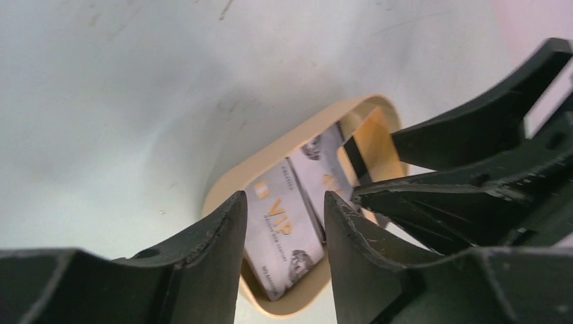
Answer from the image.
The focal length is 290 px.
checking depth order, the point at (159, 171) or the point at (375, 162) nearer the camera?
the point at (159, 171)
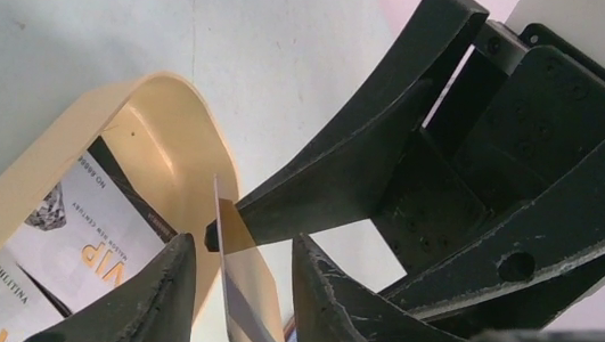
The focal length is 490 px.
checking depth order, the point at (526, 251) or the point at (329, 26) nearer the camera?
the point at (526, 251)
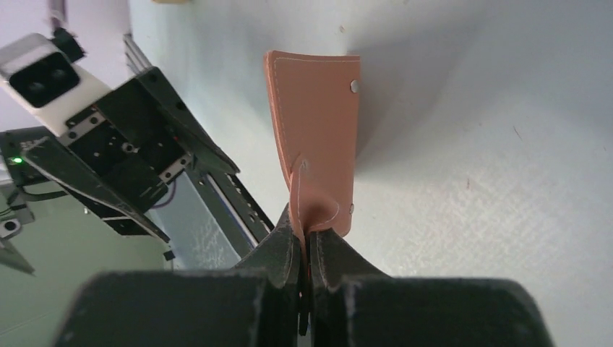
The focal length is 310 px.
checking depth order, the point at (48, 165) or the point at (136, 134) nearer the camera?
the point at (48, 165)
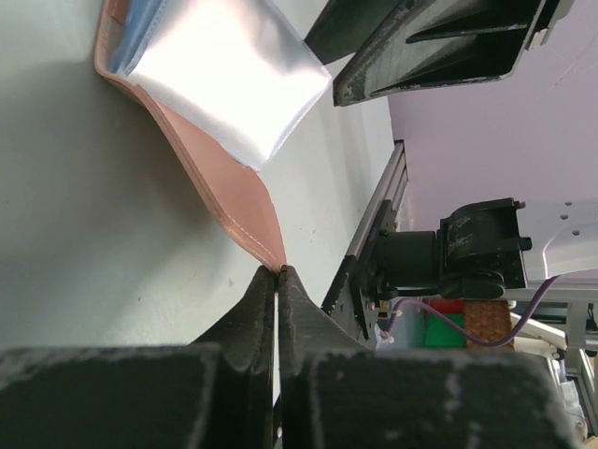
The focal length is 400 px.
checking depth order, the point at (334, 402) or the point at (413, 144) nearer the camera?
the point at (334, 402)
